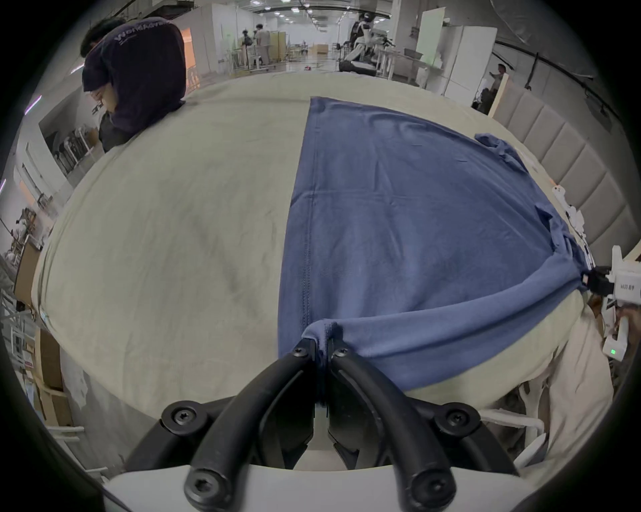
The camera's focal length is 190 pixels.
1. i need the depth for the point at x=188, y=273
Its depth is about 12.6 cm.
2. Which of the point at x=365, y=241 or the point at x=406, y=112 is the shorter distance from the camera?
Looks like the point at x=365, y=241.
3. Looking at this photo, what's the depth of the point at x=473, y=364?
12.2 cm or so.
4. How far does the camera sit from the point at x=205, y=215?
About 15.3 cm.
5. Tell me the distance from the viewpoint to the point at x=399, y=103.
The point at x=399, y=103 sits about 35.7 cm away.
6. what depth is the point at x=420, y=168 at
Looks like 20.8 cm.
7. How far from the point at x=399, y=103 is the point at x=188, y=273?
They're about 56.0 cm apart.
